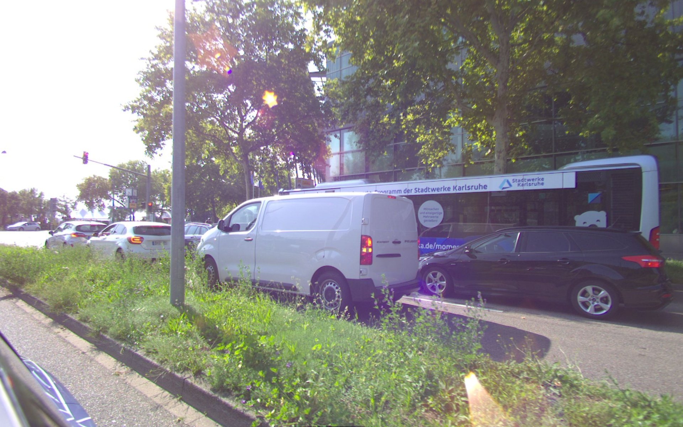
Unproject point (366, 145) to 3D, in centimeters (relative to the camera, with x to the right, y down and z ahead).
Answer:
(159, -344, 1866)

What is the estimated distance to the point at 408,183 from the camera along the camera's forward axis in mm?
10832

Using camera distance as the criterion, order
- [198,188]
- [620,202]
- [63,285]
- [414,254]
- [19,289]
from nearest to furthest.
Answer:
[414,254]
[63,285]
[19,289]
[620,202]
[198,188]

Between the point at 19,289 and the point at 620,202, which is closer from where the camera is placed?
the point at 19,289

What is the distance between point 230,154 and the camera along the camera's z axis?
76.1 feet

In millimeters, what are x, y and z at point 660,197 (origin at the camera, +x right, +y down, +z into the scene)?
(6654, -300, 7286)

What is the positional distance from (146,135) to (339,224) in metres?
21.6

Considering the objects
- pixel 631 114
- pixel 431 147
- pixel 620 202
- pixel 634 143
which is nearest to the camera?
pixel 620 202

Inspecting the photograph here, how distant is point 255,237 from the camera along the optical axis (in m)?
6.32

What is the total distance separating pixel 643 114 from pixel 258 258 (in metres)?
11.5

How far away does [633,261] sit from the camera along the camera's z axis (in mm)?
5384

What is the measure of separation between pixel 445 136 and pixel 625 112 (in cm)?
903

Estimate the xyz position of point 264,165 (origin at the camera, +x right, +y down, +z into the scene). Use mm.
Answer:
(-5563, -3548, 27528)

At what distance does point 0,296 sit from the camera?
708cm

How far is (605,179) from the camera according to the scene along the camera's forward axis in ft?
25.7

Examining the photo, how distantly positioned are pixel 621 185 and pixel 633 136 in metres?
6.34

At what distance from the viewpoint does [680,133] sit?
55.9 feet

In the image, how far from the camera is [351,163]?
116 feet

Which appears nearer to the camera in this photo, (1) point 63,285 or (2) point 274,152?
(1) point 63,285

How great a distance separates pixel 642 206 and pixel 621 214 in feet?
1.62

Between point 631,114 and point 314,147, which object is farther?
point 314,147

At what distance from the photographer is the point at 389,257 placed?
5.25 m

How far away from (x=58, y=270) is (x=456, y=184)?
9897mm
